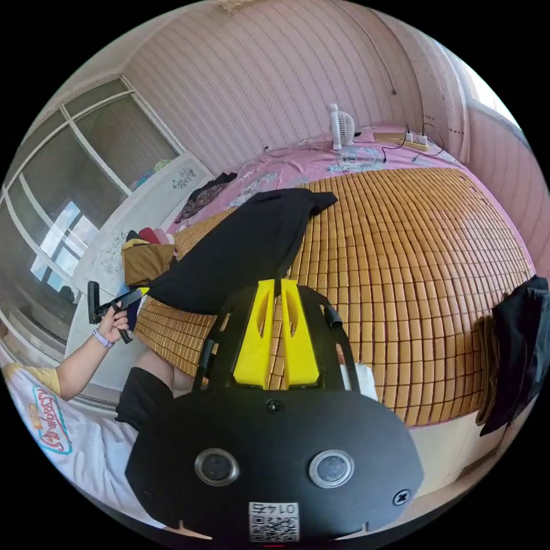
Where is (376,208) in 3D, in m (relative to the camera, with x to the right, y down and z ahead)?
(0.310, -0.216, 0.399)

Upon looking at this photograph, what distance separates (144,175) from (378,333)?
218.8 centimetres

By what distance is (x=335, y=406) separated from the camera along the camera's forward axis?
42 millimetres

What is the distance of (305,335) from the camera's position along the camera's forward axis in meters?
0.075

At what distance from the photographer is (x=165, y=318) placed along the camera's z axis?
0.569m

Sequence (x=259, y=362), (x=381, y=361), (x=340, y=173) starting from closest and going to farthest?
(x=259, y=362)
(x=381, y=361)
(x=340, y=173)

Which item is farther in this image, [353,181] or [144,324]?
[144,324]

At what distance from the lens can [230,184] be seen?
1190mm

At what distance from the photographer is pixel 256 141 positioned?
4.461 ft

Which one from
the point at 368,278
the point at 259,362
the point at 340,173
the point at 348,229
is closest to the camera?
the point at 259,362

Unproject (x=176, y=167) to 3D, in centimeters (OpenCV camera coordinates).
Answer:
(-108.4, -126.0, 132.8)

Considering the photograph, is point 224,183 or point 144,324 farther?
point 224,183

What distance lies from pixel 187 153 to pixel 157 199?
0.809 metres

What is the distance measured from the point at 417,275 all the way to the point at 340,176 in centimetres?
54.7

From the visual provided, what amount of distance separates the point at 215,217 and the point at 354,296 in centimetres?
88.7

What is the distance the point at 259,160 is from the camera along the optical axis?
1.307 m

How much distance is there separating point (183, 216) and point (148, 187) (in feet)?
1.727

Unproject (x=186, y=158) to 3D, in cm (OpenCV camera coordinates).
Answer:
(-104.3, -145.8, 142.6)

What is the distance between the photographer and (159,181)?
119.0 cm

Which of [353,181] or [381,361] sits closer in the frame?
[381,361]

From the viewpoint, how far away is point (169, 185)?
4.187 ft

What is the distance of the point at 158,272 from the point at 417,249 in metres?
1.019

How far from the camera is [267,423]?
1.53 inches
